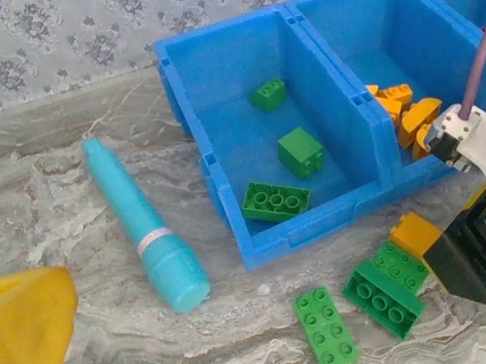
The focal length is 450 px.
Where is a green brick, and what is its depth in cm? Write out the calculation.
Pixel: (330, 340)
Edges: (308, 338), (343, 322)
Size in the image = √((343 - 308)² + (338 - 322)²) = 38 px
Physical size ≈ 3.2 cm
Depth = focal length × physical size / size in the image = 450 × 3.2 / 38 = 37.9 cm
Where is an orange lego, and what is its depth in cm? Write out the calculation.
Pixel: (413, 234)
Edges: (404, 251), (424, 220)
Size in the image = √((424 - 404)² + (251 - 220)²) = 37 px
Physical size ≈ 3.4 cm
Depth = focal length × physical size / size in the image = 450 × 3.4 / 37 = 41.4 cm
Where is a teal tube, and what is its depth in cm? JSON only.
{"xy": [173, 269], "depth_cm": 38.0}
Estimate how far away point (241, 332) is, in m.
0.387
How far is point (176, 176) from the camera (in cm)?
49.5
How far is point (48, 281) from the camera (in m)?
0.085
